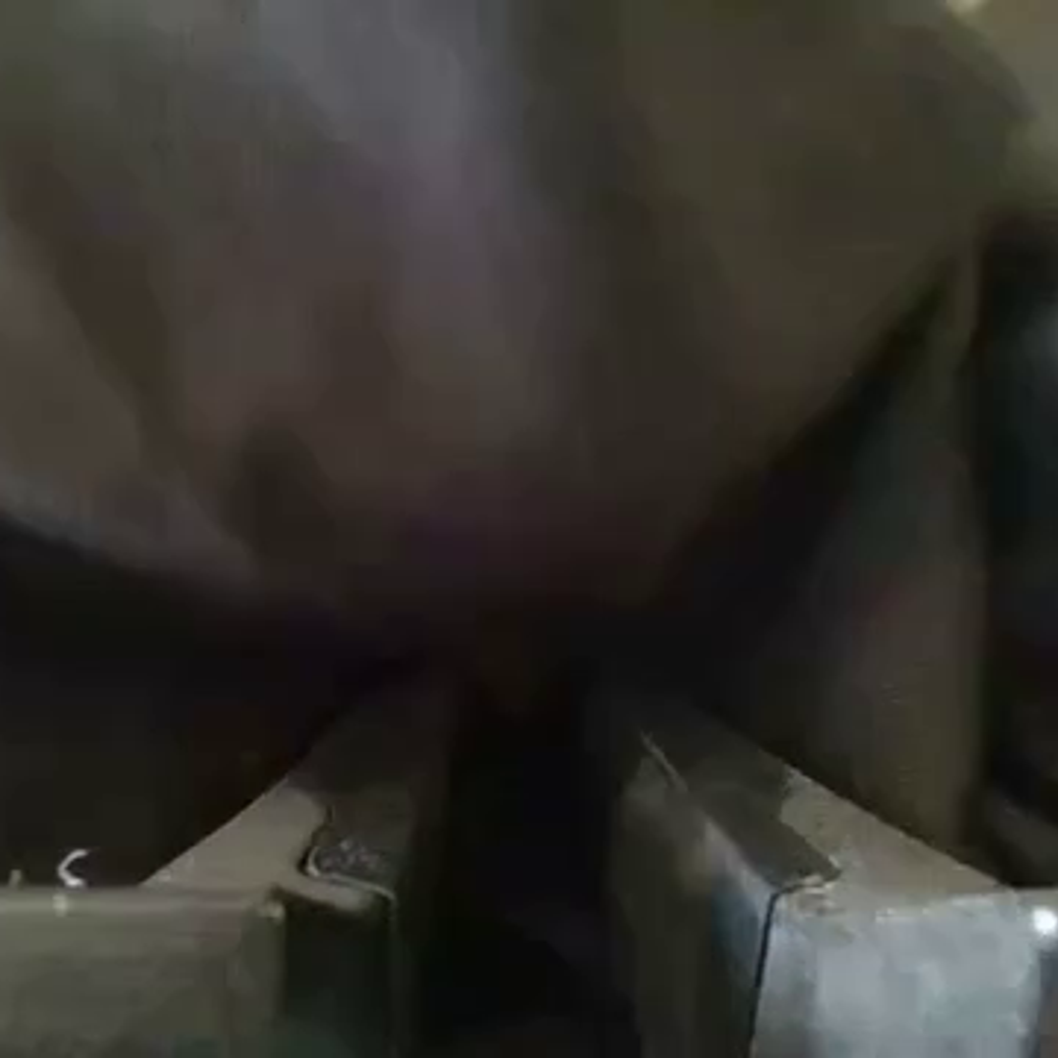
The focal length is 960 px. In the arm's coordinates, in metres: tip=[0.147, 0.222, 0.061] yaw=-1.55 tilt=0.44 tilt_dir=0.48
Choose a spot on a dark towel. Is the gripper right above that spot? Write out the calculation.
Dark towel: pixel (371, 383)
Spot straight below the gripper: (524, 704)
Offset right in the image ≈ -0.010 m
Offset up in the image ≈ 0.032 m
Image right, in the arm's axes = (cos(yaw), sin(yaw)) = (cos(-1.55), sin(-1.55)) = (0.021, -1.000)
Image up, in the arm's axes = (-sin(yaw), cos(yaw)) = (1.000, 0.021)
Move = offset right · image right + offset up · image up = -0.010 · (0.021, -1.000) + 0.032 · (1.000, 0.021) = (0.032, 0.011) m
Goal = tip + move = (0.147, 0.222) + (0.032, 0.011) = (0.179, 0.233) m
Length of the move = √(0.032² + 0.011²) = 0.034 m
Lined up (within 0.02 m)? 0.034 ≥ 0.02, so no
